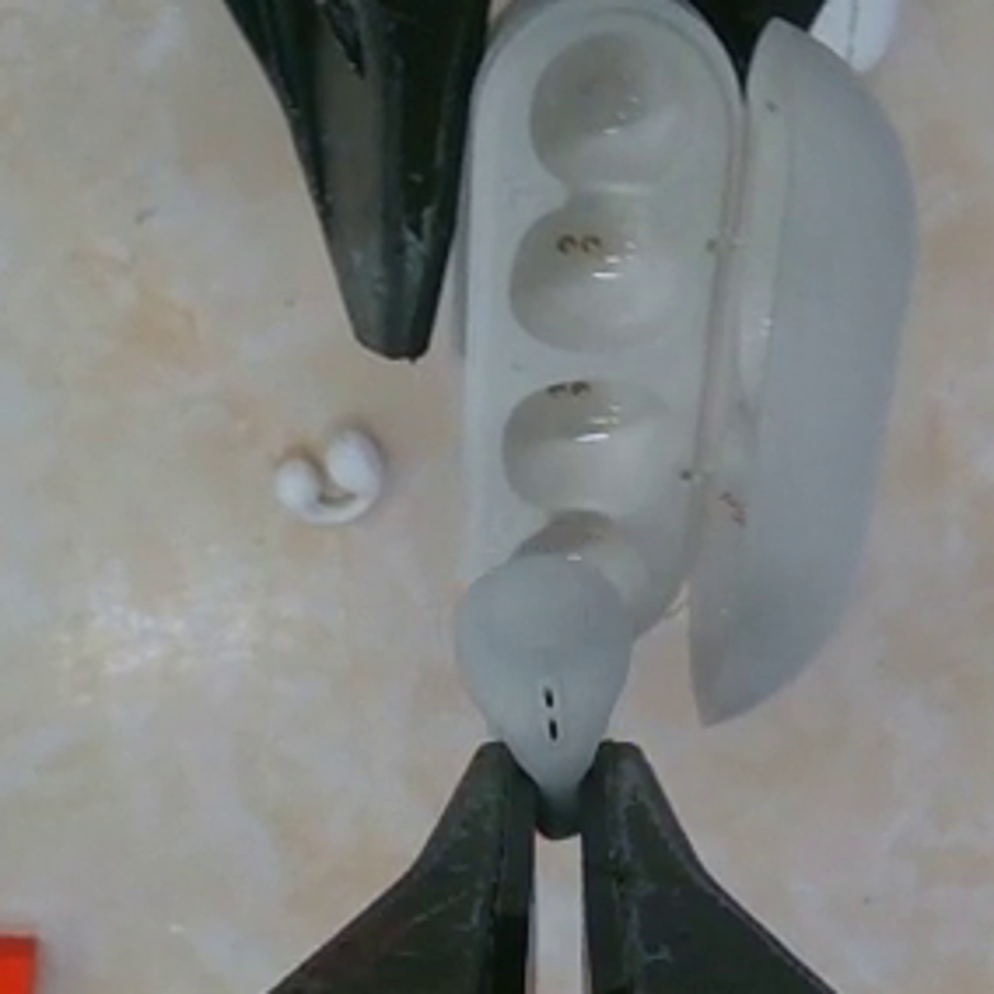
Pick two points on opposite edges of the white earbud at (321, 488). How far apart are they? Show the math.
True span ≈ 2.9 cm
Opposite edges: (285, 507), (384, 455)
Apparent span = √((384 - 285)² + (507 - 455)²) = 112 px
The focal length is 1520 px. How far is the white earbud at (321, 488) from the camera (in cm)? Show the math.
Distance from the camera = focal length × true span / apparent span = 1520 × 2.9 / 112 = 39.4 cm
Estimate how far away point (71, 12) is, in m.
0.355
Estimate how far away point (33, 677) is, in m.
0.396
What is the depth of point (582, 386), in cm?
13.8
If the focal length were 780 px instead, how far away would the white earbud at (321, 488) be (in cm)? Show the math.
Distance from the camera = focal length × true span / apparent span = 780 × 2.9 / 112 = 20.2 cm
